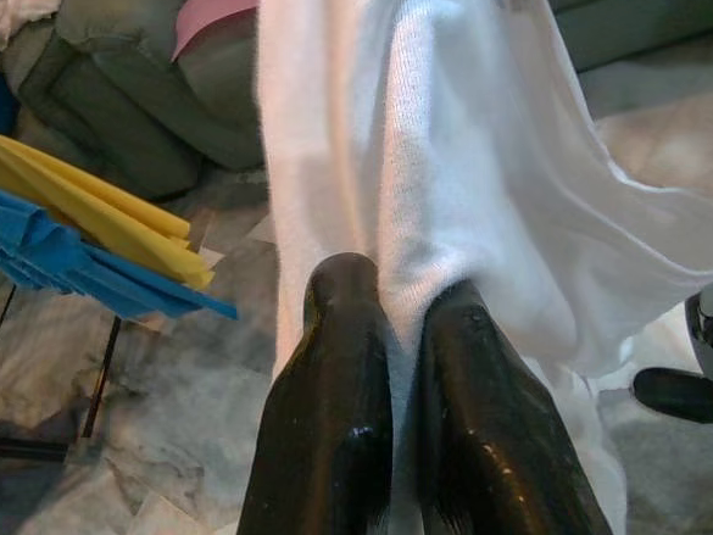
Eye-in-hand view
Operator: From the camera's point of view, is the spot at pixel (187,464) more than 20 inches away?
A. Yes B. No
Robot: A. Yes
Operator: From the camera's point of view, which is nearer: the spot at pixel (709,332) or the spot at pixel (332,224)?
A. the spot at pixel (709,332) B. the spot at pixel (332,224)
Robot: B. the spot at pixel (332,224)
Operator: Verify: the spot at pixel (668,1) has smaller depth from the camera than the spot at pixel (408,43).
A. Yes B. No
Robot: B. No
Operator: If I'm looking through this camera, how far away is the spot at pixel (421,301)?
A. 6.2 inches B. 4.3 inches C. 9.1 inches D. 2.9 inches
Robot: D. 2.9 inches
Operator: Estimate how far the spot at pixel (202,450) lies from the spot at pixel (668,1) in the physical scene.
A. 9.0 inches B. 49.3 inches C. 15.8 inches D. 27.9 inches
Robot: B. 49.3 inches
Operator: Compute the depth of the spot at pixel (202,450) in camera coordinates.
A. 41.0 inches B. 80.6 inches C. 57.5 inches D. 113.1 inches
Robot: A. 41.0 inches
